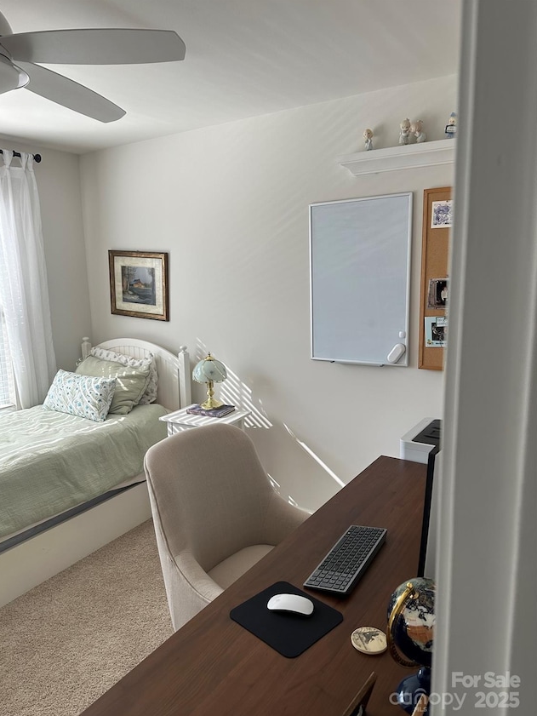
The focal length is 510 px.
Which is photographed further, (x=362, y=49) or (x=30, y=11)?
(x=362, y=49)

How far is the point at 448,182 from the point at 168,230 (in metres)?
1.98

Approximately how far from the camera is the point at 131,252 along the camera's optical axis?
395 cm

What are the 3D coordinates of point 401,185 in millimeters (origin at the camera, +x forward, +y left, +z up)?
(2732, -715, 931)

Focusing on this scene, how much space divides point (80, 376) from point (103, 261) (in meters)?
1.06

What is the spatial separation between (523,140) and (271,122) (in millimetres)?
3122

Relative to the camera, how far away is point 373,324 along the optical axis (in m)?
2.89

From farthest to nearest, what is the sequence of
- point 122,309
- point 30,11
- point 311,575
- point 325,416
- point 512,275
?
point 122,309 > point 325,416 > point 30,11 > point 311,575 > point 512,275

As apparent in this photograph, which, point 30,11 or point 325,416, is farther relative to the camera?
point 325,416

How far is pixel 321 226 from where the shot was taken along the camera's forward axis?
117 inches

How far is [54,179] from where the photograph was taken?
13.3 ft

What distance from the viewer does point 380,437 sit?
299 centimetres

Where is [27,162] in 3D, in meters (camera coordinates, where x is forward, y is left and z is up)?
(3.76, 1.79, 1.45)

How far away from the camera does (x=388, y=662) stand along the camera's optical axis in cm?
105

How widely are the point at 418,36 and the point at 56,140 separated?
8.98ft

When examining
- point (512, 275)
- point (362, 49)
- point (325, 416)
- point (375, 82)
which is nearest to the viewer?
point (512, 275)

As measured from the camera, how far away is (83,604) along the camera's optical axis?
257cm

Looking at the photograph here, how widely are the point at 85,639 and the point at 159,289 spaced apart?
2.36 m

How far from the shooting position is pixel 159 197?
3717 millimetres

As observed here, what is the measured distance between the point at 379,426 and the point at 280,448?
74 cm

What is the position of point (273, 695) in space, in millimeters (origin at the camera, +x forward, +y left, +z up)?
(969, -10, -645)

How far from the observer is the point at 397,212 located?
2.74m

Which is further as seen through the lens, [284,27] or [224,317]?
[224,317]
